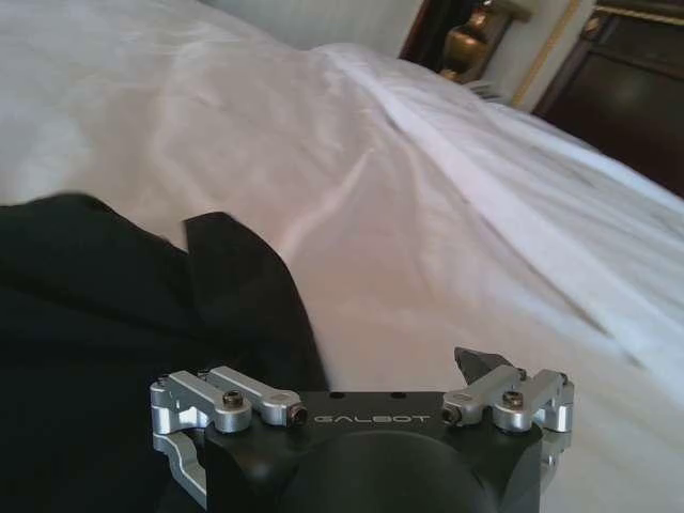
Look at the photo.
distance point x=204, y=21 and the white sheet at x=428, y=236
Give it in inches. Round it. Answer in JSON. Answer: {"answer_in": 29}
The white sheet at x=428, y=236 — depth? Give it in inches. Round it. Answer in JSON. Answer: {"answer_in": 17}
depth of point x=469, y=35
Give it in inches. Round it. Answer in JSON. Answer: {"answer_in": 76}
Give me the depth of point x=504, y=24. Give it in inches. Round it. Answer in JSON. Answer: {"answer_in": 82}
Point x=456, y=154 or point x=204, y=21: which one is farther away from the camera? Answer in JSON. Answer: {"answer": "point x=204, y=21"}
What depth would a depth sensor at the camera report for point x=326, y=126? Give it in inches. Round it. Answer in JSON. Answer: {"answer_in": 22}
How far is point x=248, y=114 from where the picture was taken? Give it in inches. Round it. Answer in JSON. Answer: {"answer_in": 19}
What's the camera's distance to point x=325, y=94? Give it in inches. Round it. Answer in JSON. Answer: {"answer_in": 28}
